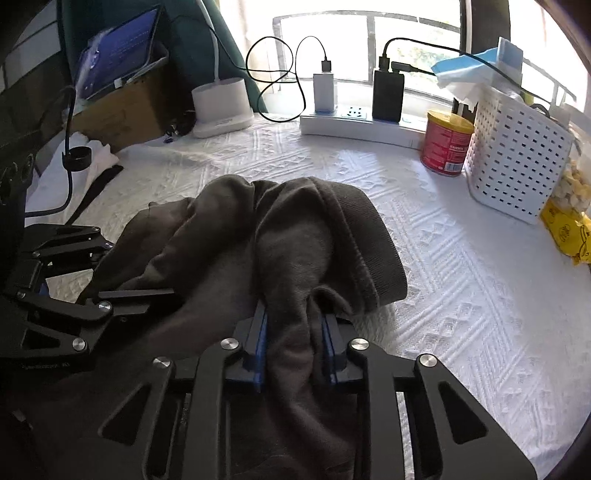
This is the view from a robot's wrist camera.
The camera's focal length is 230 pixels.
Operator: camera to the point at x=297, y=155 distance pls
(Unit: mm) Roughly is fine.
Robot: about 242 millimeters
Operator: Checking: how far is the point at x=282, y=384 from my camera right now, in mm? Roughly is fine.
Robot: about 78 millimeters
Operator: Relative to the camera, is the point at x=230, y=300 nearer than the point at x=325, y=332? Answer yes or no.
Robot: no
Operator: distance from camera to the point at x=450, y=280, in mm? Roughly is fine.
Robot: about 124 millimeters
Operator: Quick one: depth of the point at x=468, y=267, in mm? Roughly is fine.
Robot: about 128 millimeters
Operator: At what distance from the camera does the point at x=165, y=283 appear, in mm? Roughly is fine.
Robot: about 116 millimeters
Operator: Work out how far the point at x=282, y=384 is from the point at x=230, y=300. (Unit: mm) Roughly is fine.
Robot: about 57 millimeters
